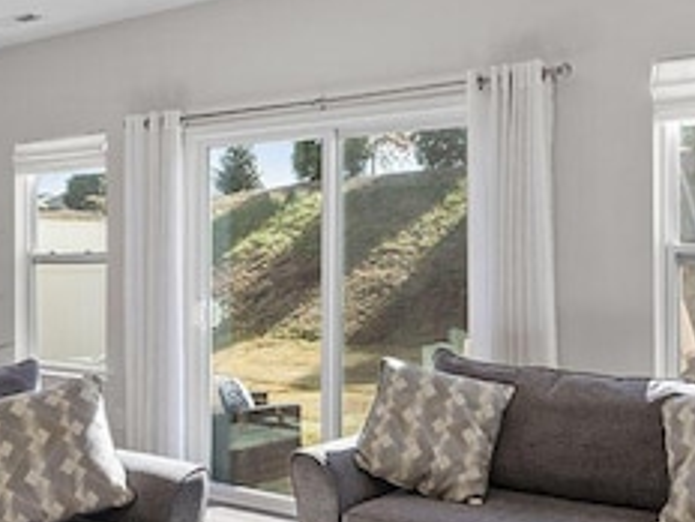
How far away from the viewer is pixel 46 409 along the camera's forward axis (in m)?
2.92

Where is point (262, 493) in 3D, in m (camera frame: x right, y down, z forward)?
(-0.46, 1.22, 4.86)

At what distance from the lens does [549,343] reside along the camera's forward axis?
3.78 meters

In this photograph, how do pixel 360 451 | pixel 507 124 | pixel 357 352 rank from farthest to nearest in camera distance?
pixel 357 352 → pixel 507 124 → pixel 360 451

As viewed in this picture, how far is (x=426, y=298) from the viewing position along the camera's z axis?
4.34 meters

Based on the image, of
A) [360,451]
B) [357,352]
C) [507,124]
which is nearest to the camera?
[360,451]

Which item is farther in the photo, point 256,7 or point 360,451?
point 256,7

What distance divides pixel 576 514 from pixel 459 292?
4.68ft

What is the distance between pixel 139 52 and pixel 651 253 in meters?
2.98

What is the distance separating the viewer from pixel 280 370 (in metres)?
4.85

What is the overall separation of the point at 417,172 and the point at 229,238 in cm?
118

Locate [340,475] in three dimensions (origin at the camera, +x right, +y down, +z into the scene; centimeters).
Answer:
(-3, 72, 312)

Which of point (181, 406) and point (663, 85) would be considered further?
point (181, 406)

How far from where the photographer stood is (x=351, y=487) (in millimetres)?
3150

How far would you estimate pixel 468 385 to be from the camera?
10.9 feet

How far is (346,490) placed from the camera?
312 cm

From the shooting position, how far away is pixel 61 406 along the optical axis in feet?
9.67

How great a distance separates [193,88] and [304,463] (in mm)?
2488

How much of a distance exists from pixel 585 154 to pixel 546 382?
3.21ft

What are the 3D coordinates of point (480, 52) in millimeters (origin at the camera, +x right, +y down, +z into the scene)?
(558, -886, 4051)

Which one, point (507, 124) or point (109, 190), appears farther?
point (109, 190)

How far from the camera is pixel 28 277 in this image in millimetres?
5751

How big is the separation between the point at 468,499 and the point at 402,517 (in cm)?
28
